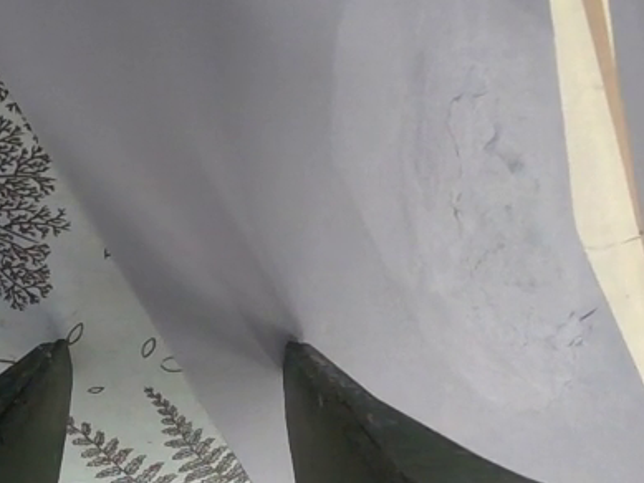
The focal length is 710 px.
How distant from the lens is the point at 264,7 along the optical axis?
12.0 centimetres

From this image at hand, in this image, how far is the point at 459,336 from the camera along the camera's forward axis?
0.515 feet

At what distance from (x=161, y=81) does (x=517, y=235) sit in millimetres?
75

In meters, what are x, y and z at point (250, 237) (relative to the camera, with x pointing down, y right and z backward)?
(-0.001, -0.014, -0.138)

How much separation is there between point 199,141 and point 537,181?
64mm

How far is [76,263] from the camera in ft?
0.440

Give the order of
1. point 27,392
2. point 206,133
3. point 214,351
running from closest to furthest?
point 27,392 < point 206,133 < point 214,351

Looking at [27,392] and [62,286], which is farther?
[62,286]

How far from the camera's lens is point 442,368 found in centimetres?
16.0

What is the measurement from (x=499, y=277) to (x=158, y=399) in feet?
0.247

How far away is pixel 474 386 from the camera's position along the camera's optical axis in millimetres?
163

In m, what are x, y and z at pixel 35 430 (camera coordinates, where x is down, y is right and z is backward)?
(0.029, -0.043, -0.101)

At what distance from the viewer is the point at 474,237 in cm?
14.6

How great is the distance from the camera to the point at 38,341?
0.458 feet

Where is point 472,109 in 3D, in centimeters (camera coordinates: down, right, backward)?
(-2.3, 2.6, -13.5)

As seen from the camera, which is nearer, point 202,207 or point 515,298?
point 202,207

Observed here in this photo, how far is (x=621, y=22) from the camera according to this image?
0.134 metres

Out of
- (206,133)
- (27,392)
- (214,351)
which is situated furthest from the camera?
(214,351)

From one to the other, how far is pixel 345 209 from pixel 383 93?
2.2 centimetres

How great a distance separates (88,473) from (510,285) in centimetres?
10.2

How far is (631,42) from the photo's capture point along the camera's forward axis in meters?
0.136

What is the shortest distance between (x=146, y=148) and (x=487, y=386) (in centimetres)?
9.1

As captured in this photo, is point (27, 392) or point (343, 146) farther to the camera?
point (343, 146)
